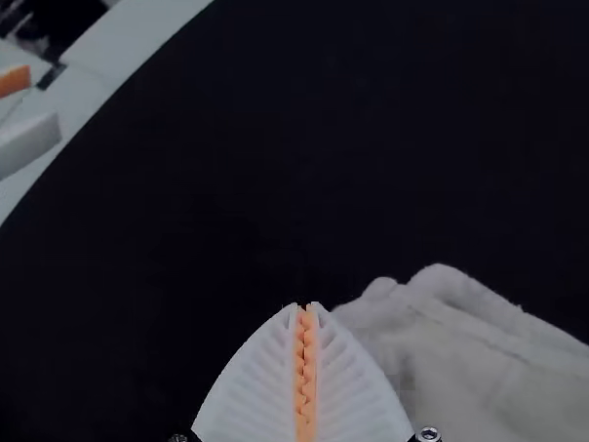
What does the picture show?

A white gripper with orange inner pads is closed over a dark surface, next to a pale cloth and with some white and orange items at the upper left.

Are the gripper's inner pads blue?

No, they're orange.

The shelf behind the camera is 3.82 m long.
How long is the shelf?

The shelf is 3.82 m long.

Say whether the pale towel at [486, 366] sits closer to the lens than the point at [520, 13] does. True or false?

true

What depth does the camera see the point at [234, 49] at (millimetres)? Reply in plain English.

I'd say 463 millimetres.

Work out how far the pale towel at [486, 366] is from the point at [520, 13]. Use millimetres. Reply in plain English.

Close to 294 millimetres.

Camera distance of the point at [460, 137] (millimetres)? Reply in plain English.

Around 307 millimetres.

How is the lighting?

The scene is dim, with the dark surface looking almost black.

